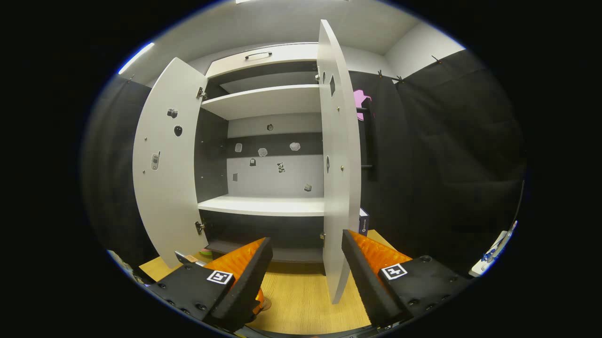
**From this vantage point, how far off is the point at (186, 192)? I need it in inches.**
16.9 in

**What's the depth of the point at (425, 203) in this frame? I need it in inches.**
29.5 in

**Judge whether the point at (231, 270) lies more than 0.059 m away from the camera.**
yes

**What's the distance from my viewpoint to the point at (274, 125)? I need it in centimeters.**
77.3 cm

